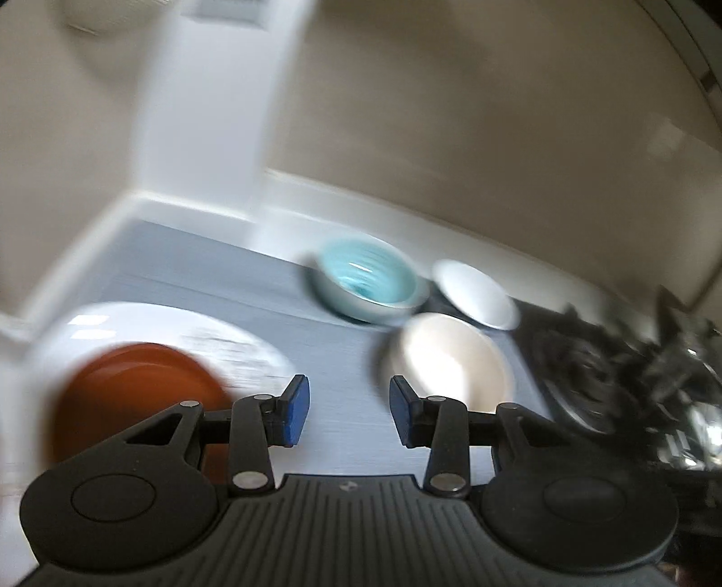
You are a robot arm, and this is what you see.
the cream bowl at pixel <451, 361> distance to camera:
356 mm
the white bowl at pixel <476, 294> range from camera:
433 mm
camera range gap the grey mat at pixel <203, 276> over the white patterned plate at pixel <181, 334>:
84 mm
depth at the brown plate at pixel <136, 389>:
205 mm
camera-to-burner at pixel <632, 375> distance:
481 mm
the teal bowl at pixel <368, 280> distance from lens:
410 mm
